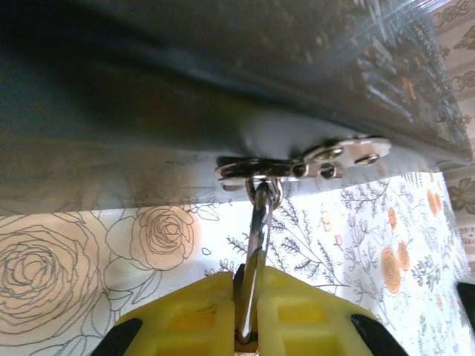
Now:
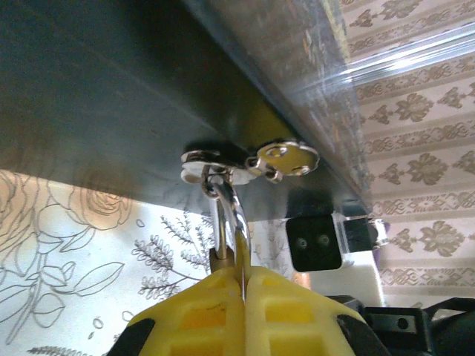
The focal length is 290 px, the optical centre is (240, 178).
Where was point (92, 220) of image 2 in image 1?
[156, 263]
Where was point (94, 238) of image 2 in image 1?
[162, 280]
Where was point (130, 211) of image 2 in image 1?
[194, 241]
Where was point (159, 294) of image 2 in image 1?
hidden
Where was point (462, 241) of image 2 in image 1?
out of view
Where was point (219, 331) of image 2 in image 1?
on the gripper
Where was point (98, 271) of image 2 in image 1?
hidden
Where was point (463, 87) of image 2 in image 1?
out of view
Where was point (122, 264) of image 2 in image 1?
hidden
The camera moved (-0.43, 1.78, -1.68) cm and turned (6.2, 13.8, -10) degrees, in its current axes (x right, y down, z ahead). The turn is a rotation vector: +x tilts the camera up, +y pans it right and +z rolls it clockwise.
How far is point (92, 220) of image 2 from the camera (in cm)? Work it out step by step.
Same point in image 1: (156, 263)
Lens distortion: small
Without the rotation = (156, 263) rotated by (-6.2, -13.8, 10) degrees = (48, 285)
Disparity in y = 285 - 220 = 65 px
Pixels from centre = 285 - 178 = 107 px
Depth = (focal length · move down - pixels from centre · move ahead) / disparity = (290 · 1.78 - 107 · (-1.68)) / 65 = (516.2 - (-179.76)) / 65 = 695.96 / 65 = 10.7 cm
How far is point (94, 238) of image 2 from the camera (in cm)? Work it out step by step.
Same point in image 1: (162, 280)
Lens distortion: small
Without the rotation = (162, 280) rotated by (-6.2, -13.8, 10) degrees = (51, 306)
Disparity in y = 306 - 238 = 68 px
Pixels from centre = 306 - 178 = 128 px
Depth = (focal length · move down - pixels from centre · move ahead) / disparity = (290 · 1.78 - 128 · (-1.68)) / 68 = (516.2 - (-215.04)) / 68 = 731.24 / 68 = 10.8 cm
